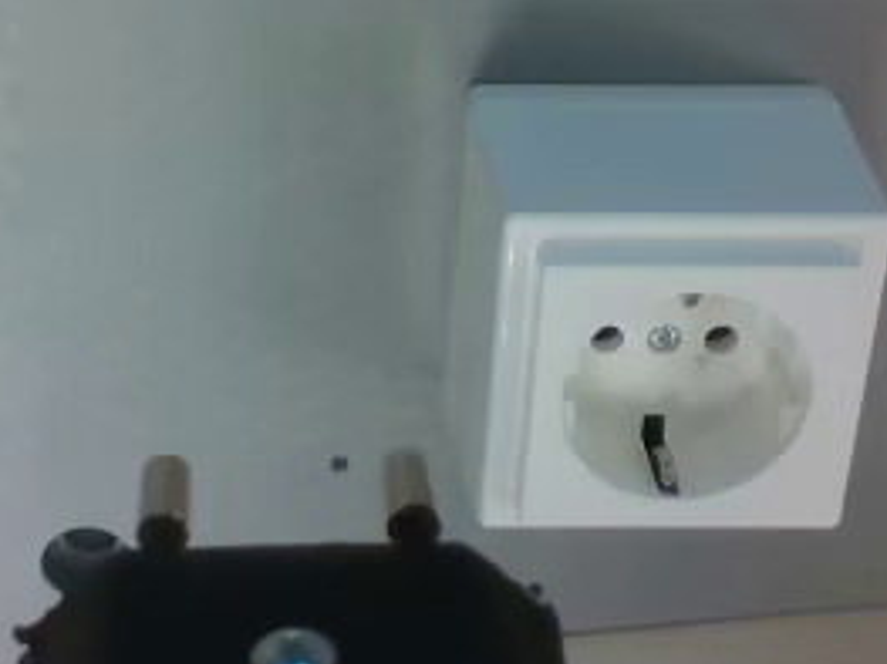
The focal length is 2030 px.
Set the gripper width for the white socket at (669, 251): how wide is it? Best guess: 71 mm.
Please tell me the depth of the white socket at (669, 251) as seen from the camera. Its depth is about 318 mm.
